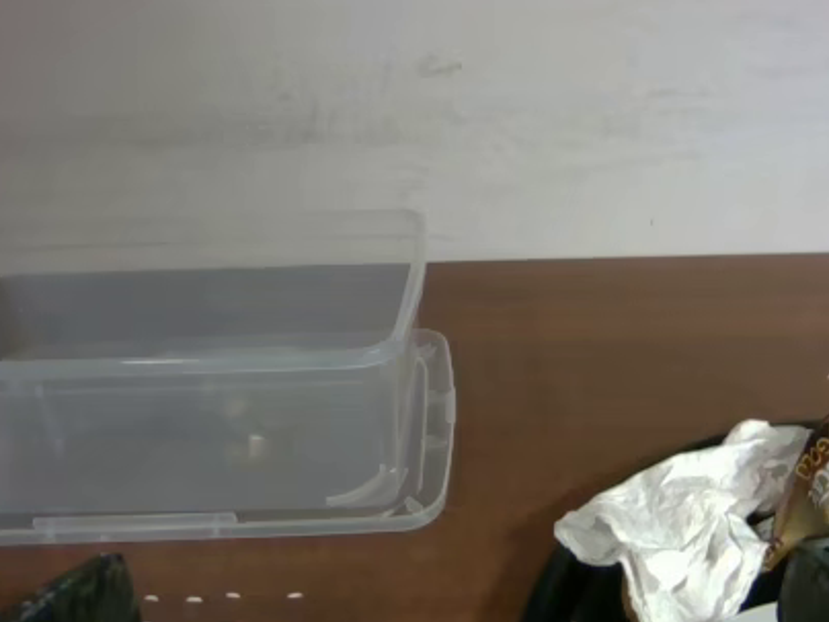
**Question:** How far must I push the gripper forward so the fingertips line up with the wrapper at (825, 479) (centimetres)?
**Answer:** Approx. 17 cm.

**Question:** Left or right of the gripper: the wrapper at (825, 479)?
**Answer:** Right.

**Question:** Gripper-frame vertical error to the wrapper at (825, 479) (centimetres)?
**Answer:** Down 11 cm.

